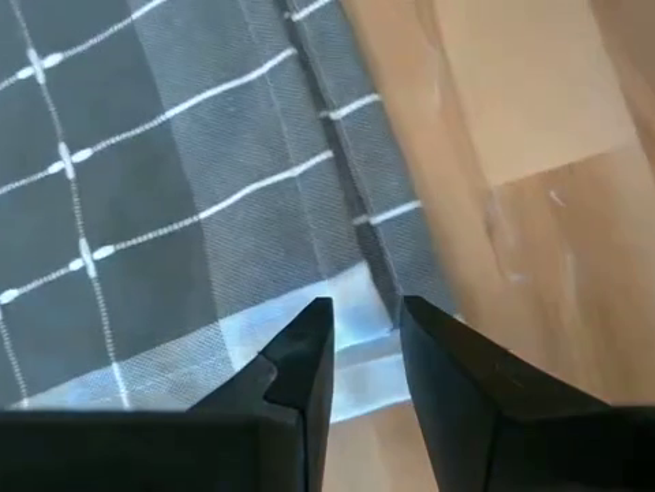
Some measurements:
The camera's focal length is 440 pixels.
[request] How far is the spot at pixel [300, 71] from me, looking through this camera (inches)? Use a full sentence.
[reply] The spot at pixel [300, 71] has a depth from the camera of 5 inches.
[request] the camera and the spot at pixel [199, 468] more than 2 inches apart?
[reply] no
[request] Could you tell me how far apart the spot at pixel [370, 88] and the spot at pixel [171, 335] really are (inches)? Use a full sentence.
[reply] The actual distance between the spot at pixel [370, 88] and the spot at pixel [171, 335] is close to 4 inches.
[request] distance from camera to the spot at pixel [171, 335] (inches)? Use a full sentence.
[reply] The depth of the spot at pixel [171, 335] is 5 inches.
[request] Quick sanity check: the spot at pixel [112, 468] more than 2 inches out from the camera?
[reply] no
[request] Tell me if the spot at pixel [269, 182] is beyond 2.2 inches from the camera.
[reply] yes
[request] Find the distance between the spot at pixel [150, 192] and the camera. Use inches. Use a full sentence.
[reply] In this image, the depth of the spot at pixel [150, 192] is roughly 5 inches.
[request] Find the depth of the spot at pixel [370, 88]. Use inches. Use a full sentence.
[reply] The camera is separated from the spot at pixel [370, 88] by 5 inches.
